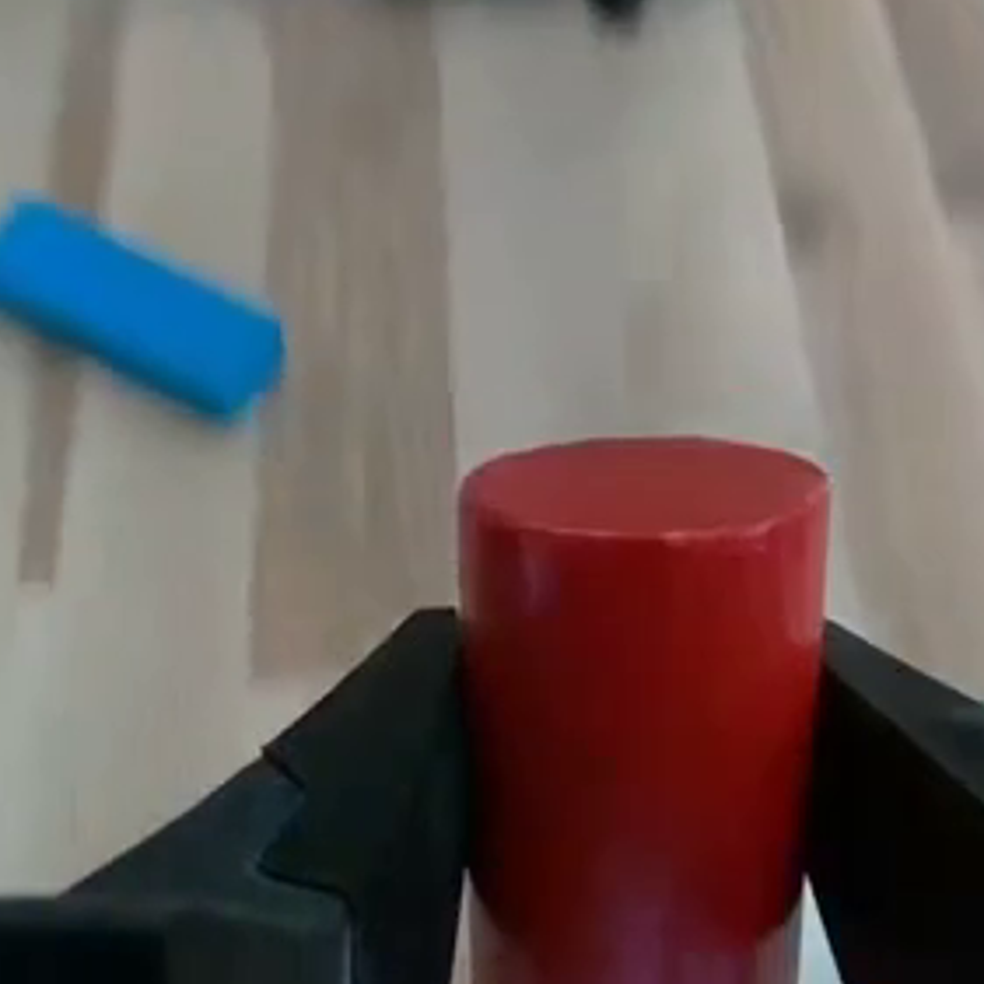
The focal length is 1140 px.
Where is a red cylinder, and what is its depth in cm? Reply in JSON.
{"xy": [639, 555], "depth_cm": 7.6}
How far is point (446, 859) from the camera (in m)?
0.088
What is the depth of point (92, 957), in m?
0.035
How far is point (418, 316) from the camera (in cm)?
28.2
